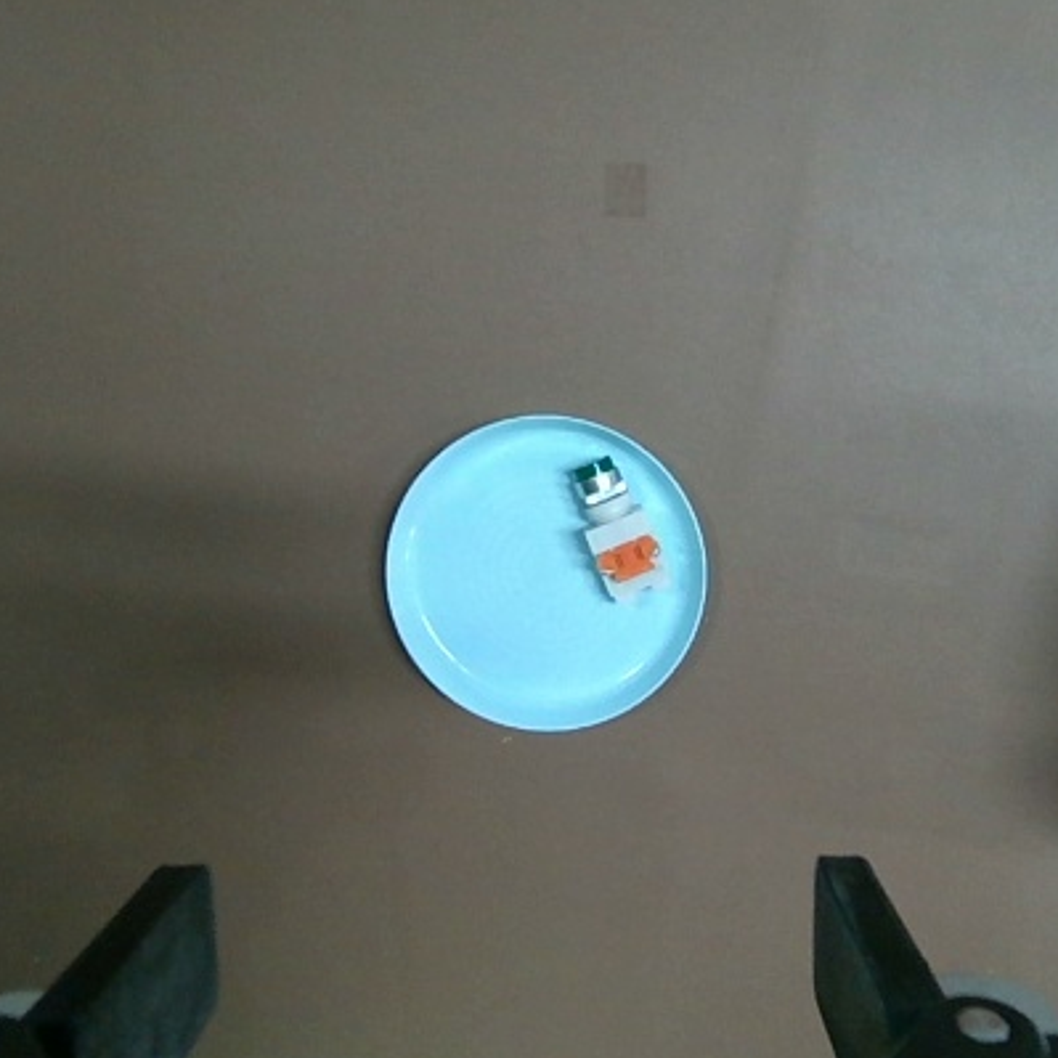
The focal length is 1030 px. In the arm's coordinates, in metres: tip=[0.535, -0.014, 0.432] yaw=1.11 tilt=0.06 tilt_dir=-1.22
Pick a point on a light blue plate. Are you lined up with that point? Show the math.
Light blue plate: at (505, 613)
Going straight down, the gripper lands at: (602, 507)
Error right in the picture ~ -0.059 m
Error up in the picture ~ -0.066 m
Picture right, in the arm's axes = (cos(yaw), sin(yaw)) = (cos(1.11), sin(1.11)) = (0.445, 0.896)
Picture up, in the arm's axes = (-sin(yaw), cos(yaw)) = (-0.896, 0.445)
Move = error right * picture right + error up * picture up = -0.059 * (0.445, 0.896) + (-0.066) * (-0.896, 0.445) = (0.033, -0.082) m
New position = tip + move = (0.535, -0.014) + (0.033, -0.082) = (0.568, -0.096) m
Length of the move = sqrt(0.033**2 + (-0.082)**2) = 0.088 m
Lined up (within 0.02 m)? 0.088 >= 0.02, so no
